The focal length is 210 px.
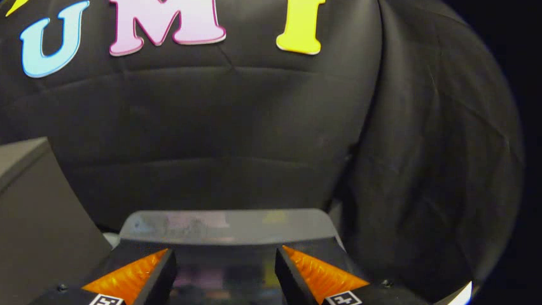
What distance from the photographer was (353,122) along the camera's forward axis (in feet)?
1.98

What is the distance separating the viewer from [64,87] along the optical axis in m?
0.31

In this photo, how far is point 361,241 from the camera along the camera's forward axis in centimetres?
72.3

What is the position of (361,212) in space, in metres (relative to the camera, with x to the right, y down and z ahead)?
(0.364, 0.253, 0.736)

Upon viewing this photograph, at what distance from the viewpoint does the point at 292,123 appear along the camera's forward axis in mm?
555

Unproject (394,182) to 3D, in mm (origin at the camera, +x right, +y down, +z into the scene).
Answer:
(444, 105, 637)

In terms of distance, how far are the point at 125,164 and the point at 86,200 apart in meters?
0.27

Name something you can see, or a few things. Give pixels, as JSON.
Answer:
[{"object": "washing machine", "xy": [228, 226]}]

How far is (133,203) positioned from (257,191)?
1.377ft

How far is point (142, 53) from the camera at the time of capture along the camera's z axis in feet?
1.16

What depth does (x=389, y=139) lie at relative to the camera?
63.6cm

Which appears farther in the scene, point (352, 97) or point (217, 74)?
point (352, 97)

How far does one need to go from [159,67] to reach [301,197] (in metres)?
0.63

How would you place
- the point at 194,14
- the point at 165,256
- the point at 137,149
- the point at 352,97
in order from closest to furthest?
the point at 165,256
the point at 194,14
the point at 137,149
the point at 352,97

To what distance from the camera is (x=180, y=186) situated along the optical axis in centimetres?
57.5

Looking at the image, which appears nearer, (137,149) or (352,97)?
(137,149)

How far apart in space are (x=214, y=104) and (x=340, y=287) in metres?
0.48

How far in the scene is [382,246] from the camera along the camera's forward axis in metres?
0.64
